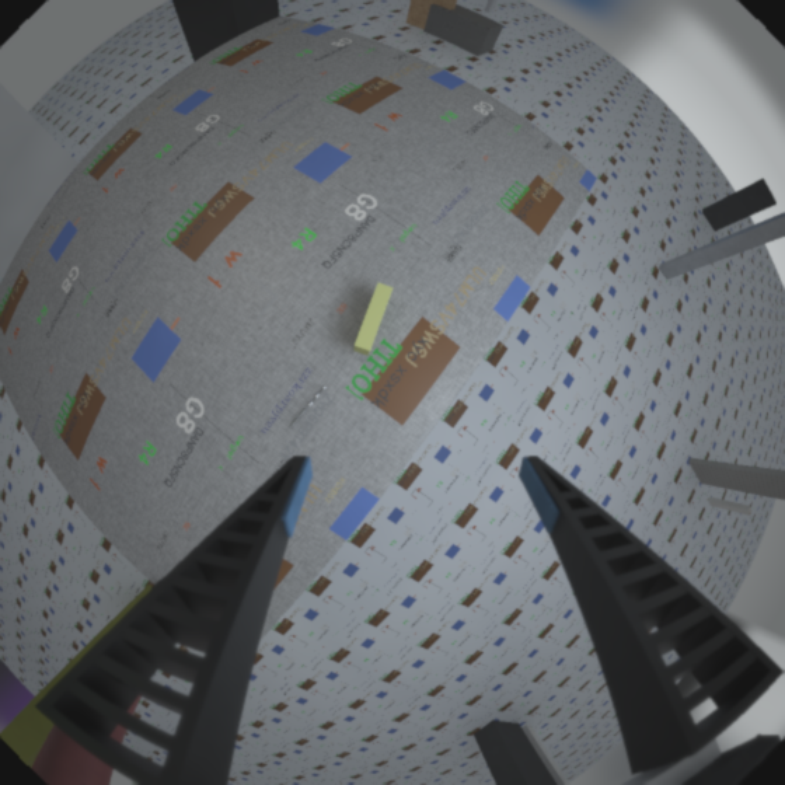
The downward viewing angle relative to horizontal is 82 degrees.
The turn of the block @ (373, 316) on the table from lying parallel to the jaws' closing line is 72 degrees.
